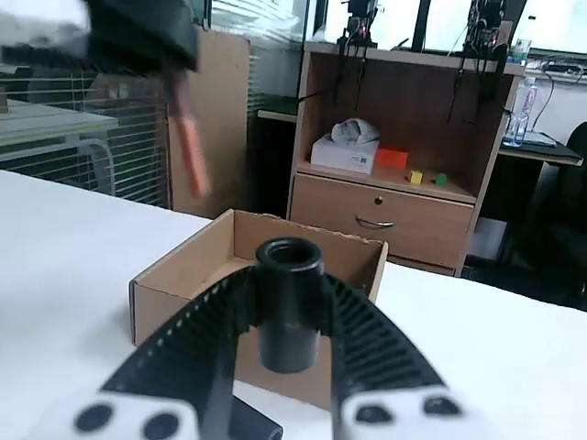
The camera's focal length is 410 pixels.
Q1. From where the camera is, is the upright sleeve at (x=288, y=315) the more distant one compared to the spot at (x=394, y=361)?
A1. Yes.

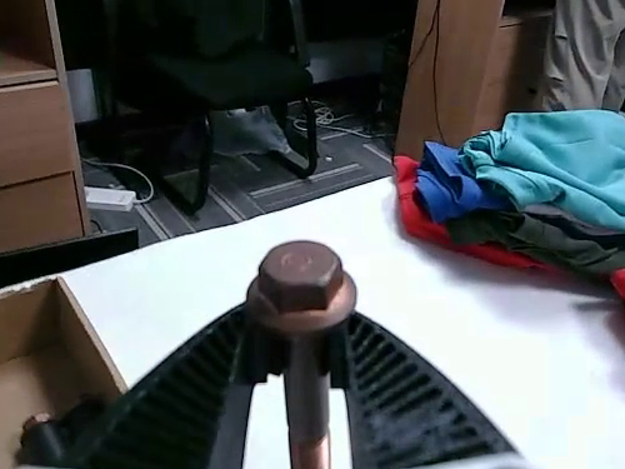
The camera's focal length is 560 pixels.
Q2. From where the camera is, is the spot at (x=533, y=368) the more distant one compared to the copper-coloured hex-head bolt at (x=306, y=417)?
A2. Yes.

